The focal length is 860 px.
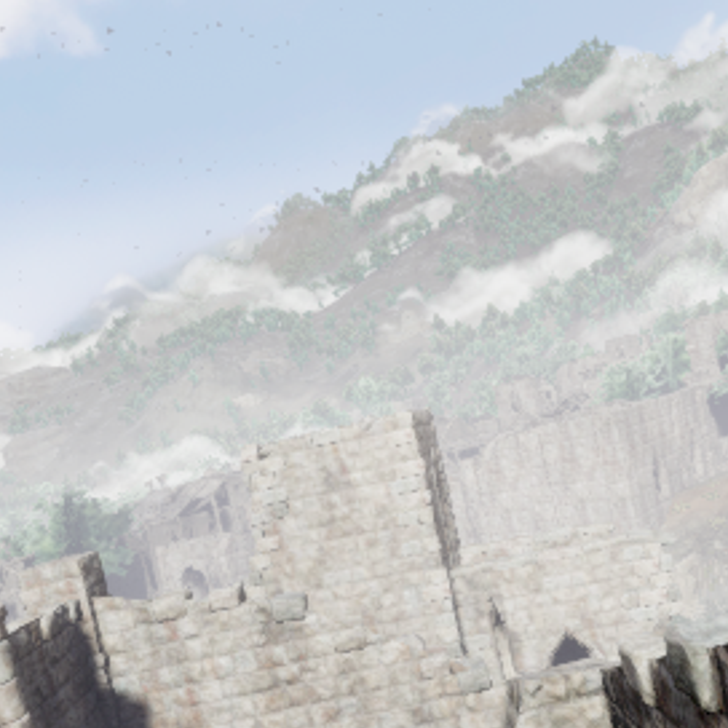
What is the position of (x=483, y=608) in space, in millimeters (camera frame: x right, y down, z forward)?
(3326, 6936, 22905)

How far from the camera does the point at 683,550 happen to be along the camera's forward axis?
46.6 m

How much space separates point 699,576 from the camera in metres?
43.1

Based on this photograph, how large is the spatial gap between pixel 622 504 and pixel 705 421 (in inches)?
614

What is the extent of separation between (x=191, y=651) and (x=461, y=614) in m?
8.46

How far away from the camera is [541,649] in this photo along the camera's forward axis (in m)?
22.6

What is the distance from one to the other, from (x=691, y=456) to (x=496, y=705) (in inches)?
1786

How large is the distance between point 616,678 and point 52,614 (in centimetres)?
1201

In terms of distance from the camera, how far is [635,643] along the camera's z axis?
22.8 ft

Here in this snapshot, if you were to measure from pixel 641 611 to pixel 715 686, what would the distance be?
18.4 meters

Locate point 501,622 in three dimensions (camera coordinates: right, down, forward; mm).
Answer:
(3615, 6862, 21447)

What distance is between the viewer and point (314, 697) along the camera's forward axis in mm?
17383

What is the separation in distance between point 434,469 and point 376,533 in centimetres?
316

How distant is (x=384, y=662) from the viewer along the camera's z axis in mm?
17452

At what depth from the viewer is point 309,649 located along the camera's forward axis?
17502mm

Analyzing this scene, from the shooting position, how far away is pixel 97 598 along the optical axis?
1775 centimetres

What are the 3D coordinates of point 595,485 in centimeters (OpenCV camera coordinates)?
(1337, 733, 4829)

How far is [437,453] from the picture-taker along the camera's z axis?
2732 centimetres
